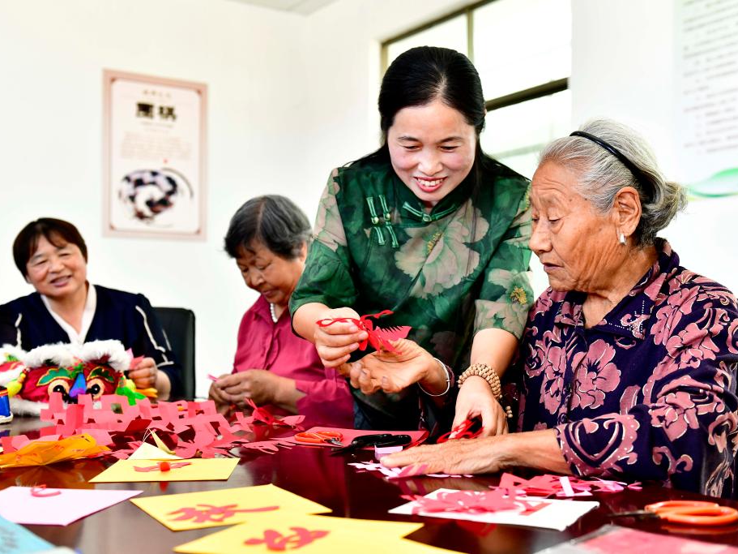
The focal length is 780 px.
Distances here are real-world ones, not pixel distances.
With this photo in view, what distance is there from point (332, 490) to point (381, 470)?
13 cm

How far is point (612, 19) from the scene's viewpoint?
317 centimetres

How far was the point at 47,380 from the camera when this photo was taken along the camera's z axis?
6.25 ft

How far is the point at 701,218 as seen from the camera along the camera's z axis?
9.29 ft

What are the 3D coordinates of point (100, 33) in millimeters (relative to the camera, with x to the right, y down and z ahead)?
(-1525, -1378, 4417)

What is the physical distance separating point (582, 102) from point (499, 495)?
2.68 m

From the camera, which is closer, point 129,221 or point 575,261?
point 575,261

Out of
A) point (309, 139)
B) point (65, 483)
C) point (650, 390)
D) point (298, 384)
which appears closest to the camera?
point (65, 483)

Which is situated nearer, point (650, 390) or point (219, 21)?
point (650, 390)

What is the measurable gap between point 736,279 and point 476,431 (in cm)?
178

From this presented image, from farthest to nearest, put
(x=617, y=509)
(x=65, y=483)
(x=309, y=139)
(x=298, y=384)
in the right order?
(x=309, y=139), (x=298, y=384), (x=65, y=483), (x=617, y=509)

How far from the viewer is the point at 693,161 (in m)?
2.88

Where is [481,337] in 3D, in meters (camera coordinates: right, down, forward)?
(0.21, 0.12, 1.49)

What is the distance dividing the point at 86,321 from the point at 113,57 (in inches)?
90.4

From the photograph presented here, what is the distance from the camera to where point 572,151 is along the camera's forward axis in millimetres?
1408

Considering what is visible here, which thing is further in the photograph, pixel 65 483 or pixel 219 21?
pixel 219 21

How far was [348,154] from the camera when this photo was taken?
4.78 meters

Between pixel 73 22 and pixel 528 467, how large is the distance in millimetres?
4069

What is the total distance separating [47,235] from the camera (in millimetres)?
2717

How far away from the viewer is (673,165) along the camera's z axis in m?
2.95

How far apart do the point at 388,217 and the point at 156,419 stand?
65cm

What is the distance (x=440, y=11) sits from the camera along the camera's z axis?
4167 millimetres

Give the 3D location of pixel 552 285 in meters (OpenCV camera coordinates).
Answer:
(0.35, 0.02, 1.46)
